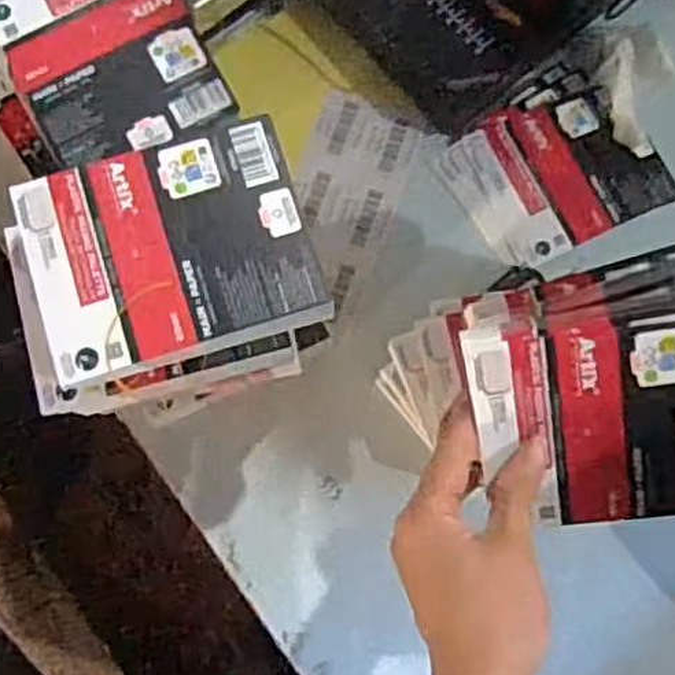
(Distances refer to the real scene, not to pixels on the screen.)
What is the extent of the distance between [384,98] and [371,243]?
4.38 inches

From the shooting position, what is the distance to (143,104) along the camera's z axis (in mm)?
451

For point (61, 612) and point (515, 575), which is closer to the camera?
point (515, 575)

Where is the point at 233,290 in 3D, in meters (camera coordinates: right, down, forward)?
(-0.048, -0.022, 0.393)

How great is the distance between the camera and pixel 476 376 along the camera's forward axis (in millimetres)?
399

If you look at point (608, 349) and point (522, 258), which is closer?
point (608, 349)

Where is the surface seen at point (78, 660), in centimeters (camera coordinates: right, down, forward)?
(-20.8, 25.7, 69.6)

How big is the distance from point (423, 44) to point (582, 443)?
1.100 feet

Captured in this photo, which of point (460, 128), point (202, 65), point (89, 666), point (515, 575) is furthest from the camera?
point (89, 666)

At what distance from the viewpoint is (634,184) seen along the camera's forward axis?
616 millimetres

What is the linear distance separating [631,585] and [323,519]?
0.672 ft

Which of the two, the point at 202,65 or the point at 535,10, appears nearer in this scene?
the point at 202,65

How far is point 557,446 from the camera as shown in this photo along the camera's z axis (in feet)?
1.34

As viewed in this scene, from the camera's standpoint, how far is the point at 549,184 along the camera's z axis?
24.12 inches

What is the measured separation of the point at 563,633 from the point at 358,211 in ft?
1.03

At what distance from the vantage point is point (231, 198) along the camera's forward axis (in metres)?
0.40

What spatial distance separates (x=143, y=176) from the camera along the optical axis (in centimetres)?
40.0

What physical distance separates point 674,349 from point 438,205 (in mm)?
263

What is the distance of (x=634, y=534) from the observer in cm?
58.7

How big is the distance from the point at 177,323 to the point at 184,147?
86mm

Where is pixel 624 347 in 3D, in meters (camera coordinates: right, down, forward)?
(0.127, 0.004, 0.388)

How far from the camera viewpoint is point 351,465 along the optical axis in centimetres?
59.2

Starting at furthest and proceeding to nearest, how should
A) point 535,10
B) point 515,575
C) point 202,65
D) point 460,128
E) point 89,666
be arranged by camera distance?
point 89,666
point 460,128
point 535,10
point 202,65
point 515,575
